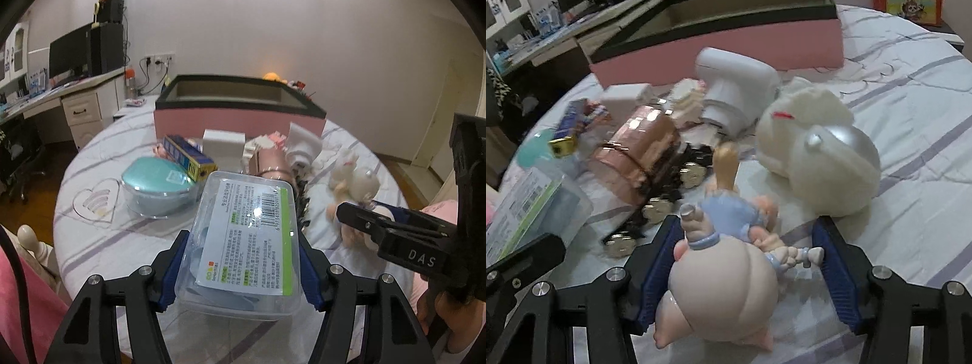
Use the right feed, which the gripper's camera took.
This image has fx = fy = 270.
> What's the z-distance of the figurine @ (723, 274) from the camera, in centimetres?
Looks like 7.6 centimetres.
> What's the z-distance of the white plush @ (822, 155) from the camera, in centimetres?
Looks like 10.2 centimetres.
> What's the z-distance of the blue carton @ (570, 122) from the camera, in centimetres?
Looks like 18.6 centimetres.
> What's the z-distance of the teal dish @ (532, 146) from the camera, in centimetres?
Looks like 18.8 centimetres.
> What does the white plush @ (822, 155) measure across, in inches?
Roughly 1.5 inches.
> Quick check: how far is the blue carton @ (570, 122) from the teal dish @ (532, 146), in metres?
About 0.052 metres, straight-line.
